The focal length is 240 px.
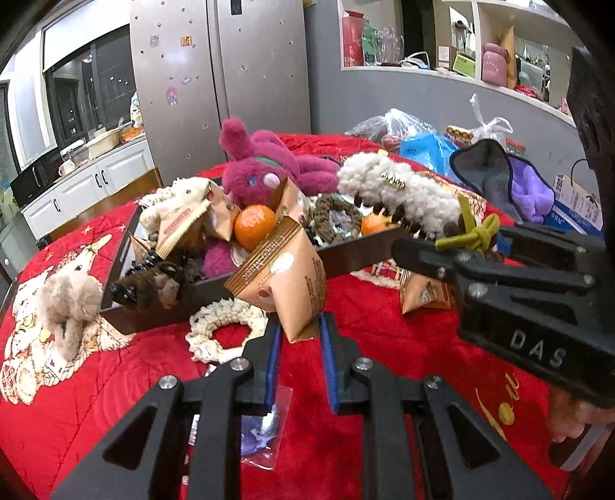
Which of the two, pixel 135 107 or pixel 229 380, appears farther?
pixel 135 107

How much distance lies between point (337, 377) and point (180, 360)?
0.14 meters

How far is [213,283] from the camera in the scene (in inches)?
6.79

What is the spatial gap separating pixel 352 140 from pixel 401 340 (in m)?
0.50

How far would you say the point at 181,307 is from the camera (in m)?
0.17

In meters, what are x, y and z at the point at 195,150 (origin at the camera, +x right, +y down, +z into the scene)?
(-0.543, -0.552, 1.039)

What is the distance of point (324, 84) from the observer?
101.2cm

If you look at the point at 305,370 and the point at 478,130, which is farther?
the point at 478,130

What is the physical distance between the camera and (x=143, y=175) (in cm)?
48.2

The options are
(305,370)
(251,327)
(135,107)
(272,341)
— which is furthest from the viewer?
(135,107)

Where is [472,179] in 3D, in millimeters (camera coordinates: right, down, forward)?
(300, -138, 320)

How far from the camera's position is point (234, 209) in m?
0.20

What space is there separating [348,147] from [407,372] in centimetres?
49.6

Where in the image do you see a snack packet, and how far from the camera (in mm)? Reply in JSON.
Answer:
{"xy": [286, 275], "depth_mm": 106}

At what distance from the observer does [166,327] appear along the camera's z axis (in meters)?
0.18

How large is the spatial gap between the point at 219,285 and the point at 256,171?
120 mm

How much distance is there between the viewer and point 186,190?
0.23 m

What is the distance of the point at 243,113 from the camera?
1.02 m
